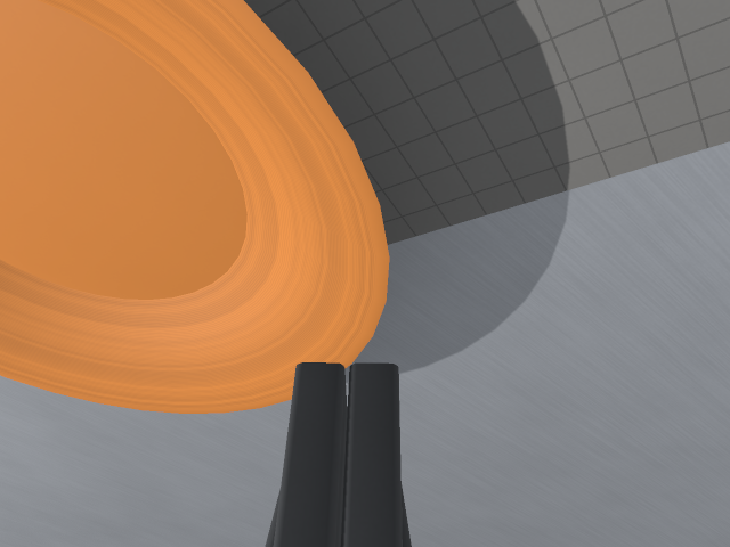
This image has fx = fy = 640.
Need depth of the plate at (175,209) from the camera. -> Approx. 16.7 cm
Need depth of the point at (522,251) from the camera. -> Approx. 16.4 cm
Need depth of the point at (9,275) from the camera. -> Approx. 20.1 cm
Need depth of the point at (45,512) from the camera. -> Approx. 43.0 cm
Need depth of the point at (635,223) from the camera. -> Approx. 15.1 cm
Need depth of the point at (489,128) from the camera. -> Approx. 13.6 cm
